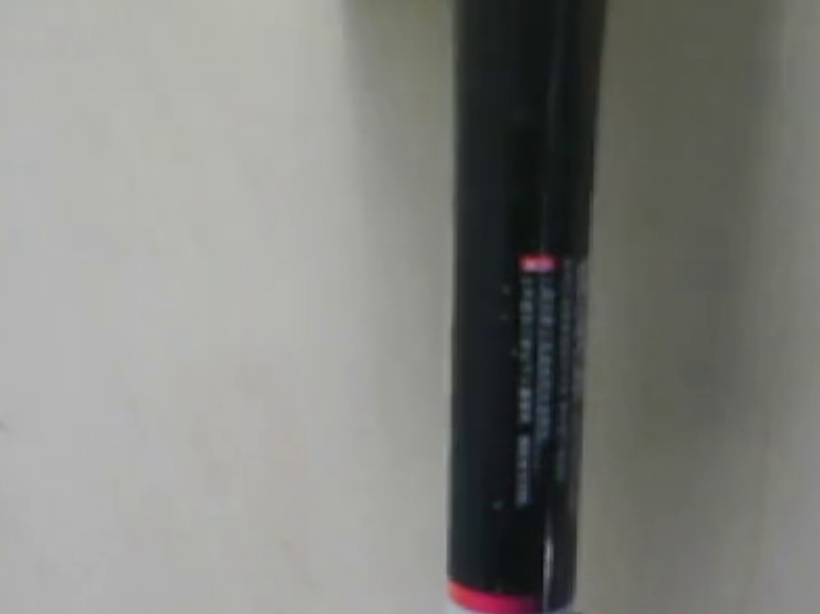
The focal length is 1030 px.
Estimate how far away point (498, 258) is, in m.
0.095
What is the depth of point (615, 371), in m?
0.140
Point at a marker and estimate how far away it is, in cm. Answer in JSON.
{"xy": [514, 434], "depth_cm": 9.8}
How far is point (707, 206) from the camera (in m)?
0.133
